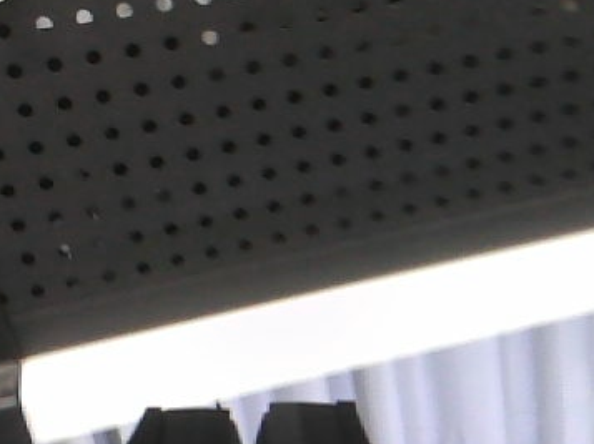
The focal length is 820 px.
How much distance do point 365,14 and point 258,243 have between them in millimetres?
111

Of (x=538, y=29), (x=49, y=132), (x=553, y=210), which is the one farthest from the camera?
(x=553, y=210)

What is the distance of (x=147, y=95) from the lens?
13.49 inches

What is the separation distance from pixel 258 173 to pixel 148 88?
0.06 m

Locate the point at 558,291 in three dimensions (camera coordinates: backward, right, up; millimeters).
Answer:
(-402, 124, -34)

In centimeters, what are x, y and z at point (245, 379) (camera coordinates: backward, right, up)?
(-37.3, -2.4, -7.3)

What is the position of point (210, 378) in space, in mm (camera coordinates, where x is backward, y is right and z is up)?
(-371, -40, -72)

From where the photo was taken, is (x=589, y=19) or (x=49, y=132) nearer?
(x=49, y=132)

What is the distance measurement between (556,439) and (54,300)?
3.846ft

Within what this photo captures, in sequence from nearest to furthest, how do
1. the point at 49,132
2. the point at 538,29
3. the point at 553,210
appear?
the point at 49,132
the point at 538,29
the point at 553,210

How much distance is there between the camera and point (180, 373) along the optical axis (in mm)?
369

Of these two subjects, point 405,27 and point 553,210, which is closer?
point 405,27

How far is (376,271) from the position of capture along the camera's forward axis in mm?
402

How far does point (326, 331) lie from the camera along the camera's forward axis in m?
0.39

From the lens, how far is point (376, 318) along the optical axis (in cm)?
38.9

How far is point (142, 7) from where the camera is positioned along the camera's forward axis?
1.082ft

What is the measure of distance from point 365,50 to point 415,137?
0.05 m

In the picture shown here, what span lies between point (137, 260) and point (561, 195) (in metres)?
0.21

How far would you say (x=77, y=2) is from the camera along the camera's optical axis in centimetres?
32.4

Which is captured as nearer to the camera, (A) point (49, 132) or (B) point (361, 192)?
(A) point (49, 132)

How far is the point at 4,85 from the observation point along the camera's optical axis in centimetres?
32.9

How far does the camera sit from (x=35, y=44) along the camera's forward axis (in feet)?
1.07

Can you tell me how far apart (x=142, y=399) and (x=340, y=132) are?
149 millimetres
